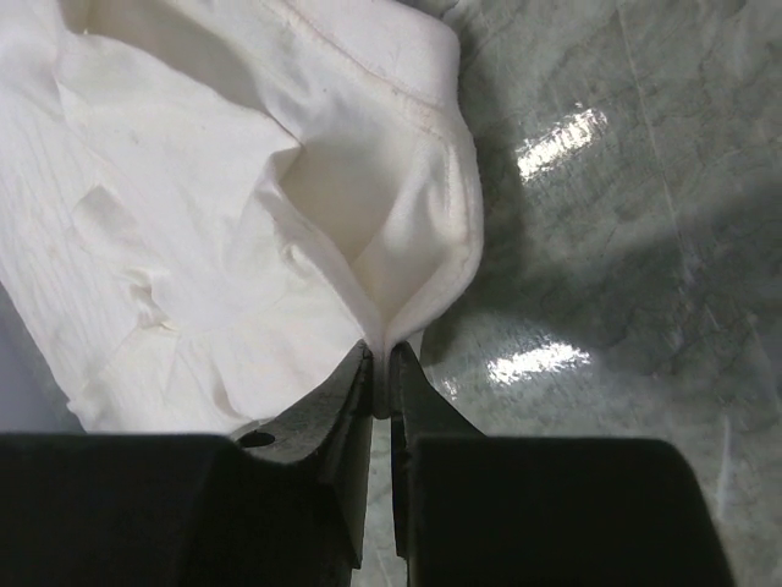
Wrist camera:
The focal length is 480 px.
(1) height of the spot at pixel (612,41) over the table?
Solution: 0.000m
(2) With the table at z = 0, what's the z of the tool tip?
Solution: 0.028m
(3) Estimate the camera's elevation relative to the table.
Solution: 0.124m
